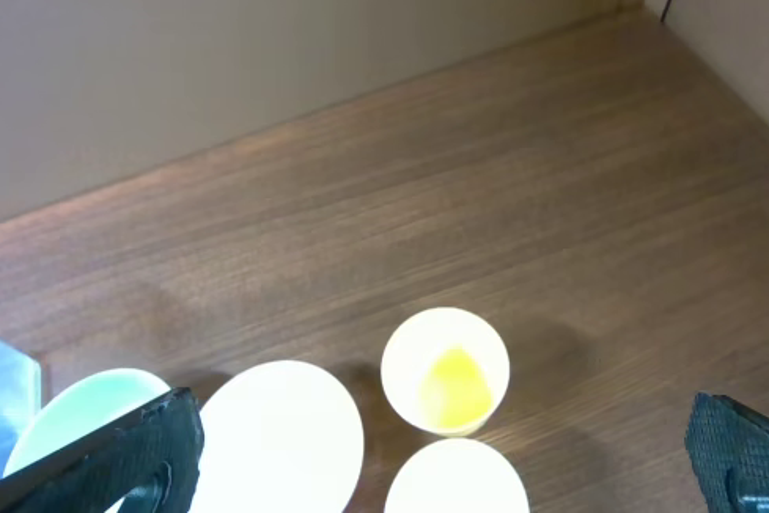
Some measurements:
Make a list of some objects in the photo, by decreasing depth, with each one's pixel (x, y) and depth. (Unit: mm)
1. white cup: [280, 435]; 372 mm
2. light green cup: [93, 402]; 362 mm
3. white cup: [412, 350]; 343 mm
4. white cup: [458, 476]; 295 mm

